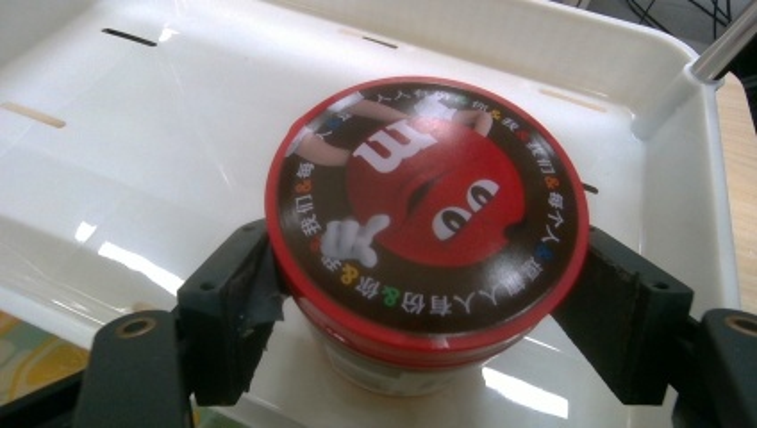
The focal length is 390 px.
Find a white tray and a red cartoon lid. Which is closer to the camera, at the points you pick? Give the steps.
White tray: pixel (115, 257), depth ≈ 17.5 cm
Red cartoon lid: pixel (427, 214), depth ≈ 7.2 cm
Comparison: 7.2 < 17.5
Closer: red cartoon lid
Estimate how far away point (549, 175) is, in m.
0.076
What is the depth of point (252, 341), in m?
0.077
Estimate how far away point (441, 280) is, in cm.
6.6
